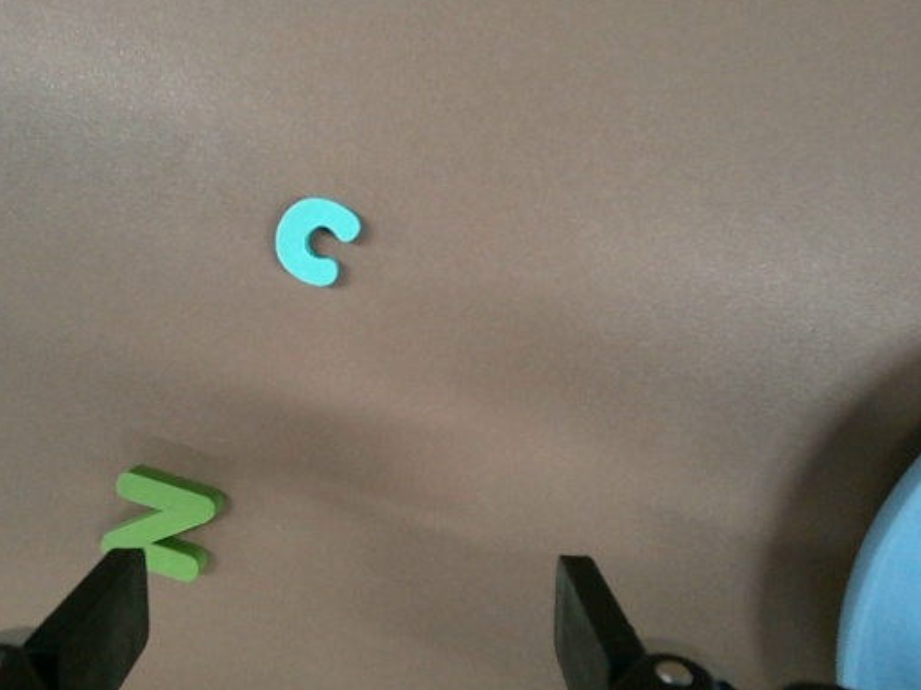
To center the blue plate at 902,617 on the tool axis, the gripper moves 165 mm right and 31 mm down.
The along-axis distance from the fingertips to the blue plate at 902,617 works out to 44 mm.
